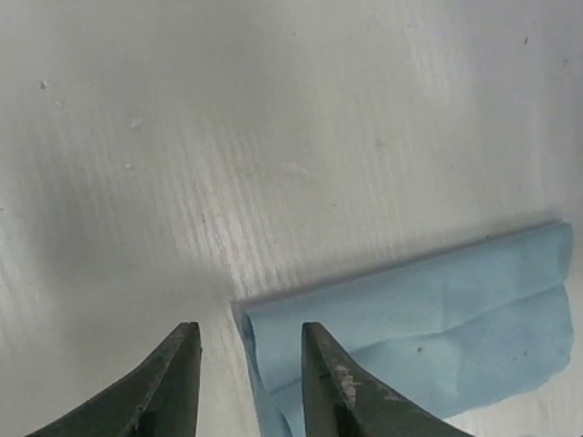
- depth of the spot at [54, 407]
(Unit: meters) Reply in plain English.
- The distance between the lens and the spot at [54, 407] is 0.16 meters.
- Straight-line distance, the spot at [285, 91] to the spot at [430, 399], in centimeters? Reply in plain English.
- Between the spot at [285, 91] and the spot at [430, 399], the distance is 13 centimeters.
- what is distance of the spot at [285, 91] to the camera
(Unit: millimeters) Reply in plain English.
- The spot at [285, 91] has a depth from the camera of 177 millimeters.
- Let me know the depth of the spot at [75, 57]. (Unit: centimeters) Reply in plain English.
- In this image, the depth of the spot at [75, 57] is roughly 15 centimeters.
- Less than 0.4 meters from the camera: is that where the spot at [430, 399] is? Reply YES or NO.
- YES
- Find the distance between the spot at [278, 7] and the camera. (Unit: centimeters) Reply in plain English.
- The spot at [278, 7] sits 17 centimeters from the camera.
